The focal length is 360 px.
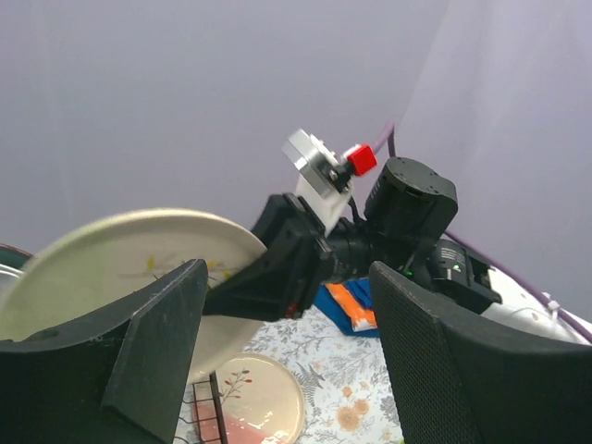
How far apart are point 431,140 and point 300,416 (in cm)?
72.6

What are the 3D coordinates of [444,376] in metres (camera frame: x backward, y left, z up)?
(-0.077, -0.033, -0.033)

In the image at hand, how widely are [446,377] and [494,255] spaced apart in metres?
0.884

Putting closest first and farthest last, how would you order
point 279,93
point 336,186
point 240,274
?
point 336,186
point 240,274
point 279,93

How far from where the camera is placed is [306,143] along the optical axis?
0.271m

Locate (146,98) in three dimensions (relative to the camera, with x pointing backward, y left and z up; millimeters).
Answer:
(-644, 254, 227)

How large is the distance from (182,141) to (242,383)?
493 mm

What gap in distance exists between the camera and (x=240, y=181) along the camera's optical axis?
86.5 centimetres

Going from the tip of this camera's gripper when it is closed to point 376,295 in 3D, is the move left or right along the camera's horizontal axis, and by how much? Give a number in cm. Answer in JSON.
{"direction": "right", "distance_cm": 3.5}

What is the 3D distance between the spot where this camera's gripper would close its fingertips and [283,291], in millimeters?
166

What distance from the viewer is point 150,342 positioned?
0.093 metres

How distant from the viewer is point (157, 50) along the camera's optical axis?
604 mm

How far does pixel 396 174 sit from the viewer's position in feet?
1.003

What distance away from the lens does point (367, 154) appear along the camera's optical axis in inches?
10.41

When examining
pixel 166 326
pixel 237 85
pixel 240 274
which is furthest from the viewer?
pixel 237 85

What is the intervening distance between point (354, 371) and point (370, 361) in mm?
51

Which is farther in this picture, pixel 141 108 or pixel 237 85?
pixel 237 85

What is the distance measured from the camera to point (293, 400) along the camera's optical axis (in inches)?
27.52

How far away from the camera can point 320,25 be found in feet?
2.363

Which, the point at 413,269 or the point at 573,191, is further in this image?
the point at 573,191

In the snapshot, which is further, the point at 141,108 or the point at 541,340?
the point at 141,108

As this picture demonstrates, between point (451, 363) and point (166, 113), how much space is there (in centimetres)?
70.1

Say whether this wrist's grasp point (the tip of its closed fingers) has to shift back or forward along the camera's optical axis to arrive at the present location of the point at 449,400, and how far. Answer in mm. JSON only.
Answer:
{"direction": "back", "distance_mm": 74}

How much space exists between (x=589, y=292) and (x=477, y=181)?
0.311 metres

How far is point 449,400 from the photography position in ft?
0.247

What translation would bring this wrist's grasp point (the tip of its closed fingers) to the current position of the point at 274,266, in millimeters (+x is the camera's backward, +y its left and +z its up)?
(-140, 10, -15)

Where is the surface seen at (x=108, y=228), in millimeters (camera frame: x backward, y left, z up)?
(-232, 116, -2)
